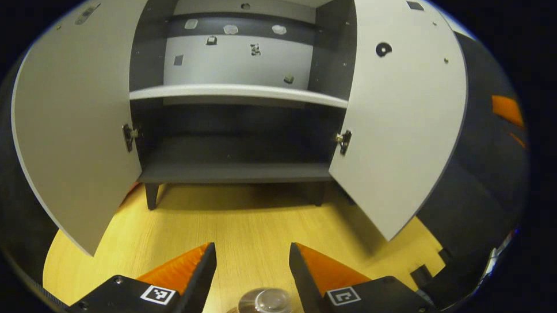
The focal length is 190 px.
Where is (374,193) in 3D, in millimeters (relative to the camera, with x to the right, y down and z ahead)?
(165, 66, 276)

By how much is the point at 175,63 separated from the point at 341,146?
54.6 centimetres

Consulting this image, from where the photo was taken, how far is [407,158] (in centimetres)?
22.0

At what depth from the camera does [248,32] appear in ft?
1.501

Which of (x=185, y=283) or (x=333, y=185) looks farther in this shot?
(x=333, y=185)

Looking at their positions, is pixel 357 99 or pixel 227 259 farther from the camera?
pixel 357 99

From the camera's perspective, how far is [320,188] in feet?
1.468

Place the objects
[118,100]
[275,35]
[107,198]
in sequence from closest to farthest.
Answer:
[107,198] < [118,100] < [275,35]

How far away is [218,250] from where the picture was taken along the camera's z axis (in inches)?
11.91

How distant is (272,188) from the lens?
1.681 feet

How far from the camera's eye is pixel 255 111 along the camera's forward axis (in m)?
0.572

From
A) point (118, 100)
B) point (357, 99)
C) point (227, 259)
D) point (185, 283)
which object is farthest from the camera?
point (357, 99)

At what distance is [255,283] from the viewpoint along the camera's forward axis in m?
0.248

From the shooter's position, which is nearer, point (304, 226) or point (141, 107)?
point (141, 107)

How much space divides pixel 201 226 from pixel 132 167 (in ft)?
0.671

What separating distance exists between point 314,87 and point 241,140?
306 mm

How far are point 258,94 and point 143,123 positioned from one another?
0.259 meters

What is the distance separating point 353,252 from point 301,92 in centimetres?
41.3

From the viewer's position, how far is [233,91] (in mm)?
291

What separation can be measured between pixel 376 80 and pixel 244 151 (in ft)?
1.152

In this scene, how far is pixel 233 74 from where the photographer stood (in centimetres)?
52.2

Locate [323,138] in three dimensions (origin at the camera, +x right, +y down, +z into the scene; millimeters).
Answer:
(118, -54, 468)

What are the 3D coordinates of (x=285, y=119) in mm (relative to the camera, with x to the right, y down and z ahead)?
(24, -141, 610)
